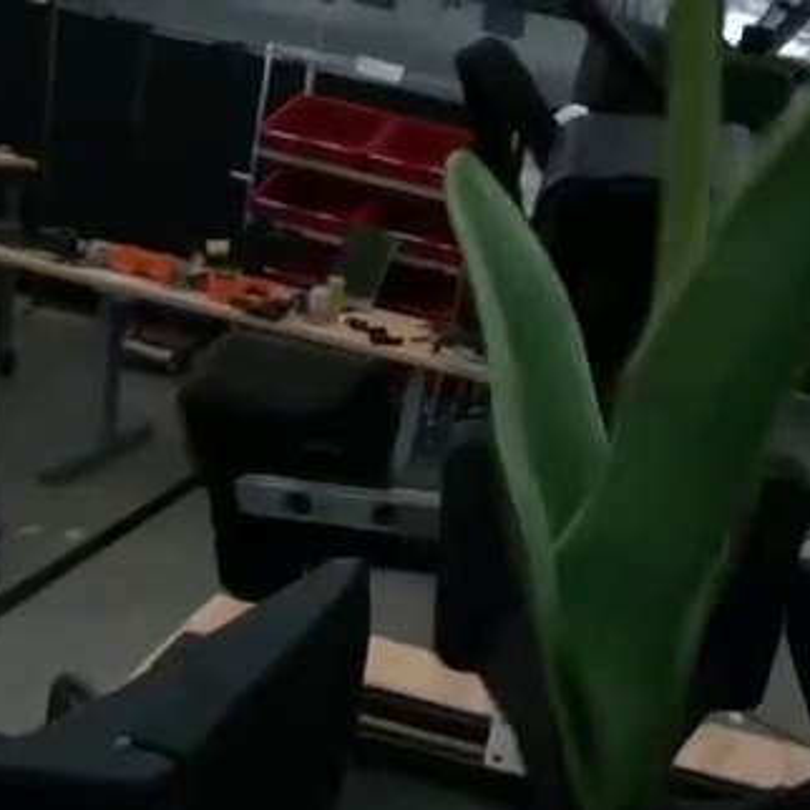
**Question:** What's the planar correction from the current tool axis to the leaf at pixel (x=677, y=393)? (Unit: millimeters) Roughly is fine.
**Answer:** 8 right, then 31 up

